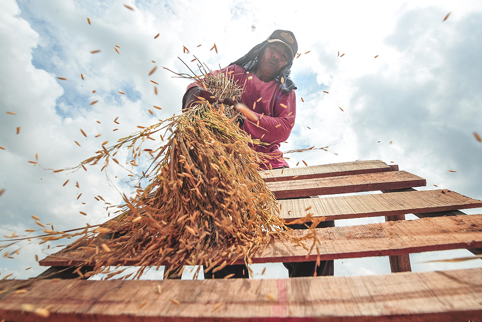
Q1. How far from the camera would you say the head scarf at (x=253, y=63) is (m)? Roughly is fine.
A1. 1.8

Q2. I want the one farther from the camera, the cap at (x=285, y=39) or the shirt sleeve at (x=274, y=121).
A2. cap

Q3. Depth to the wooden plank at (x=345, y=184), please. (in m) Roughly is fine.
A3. 1.1

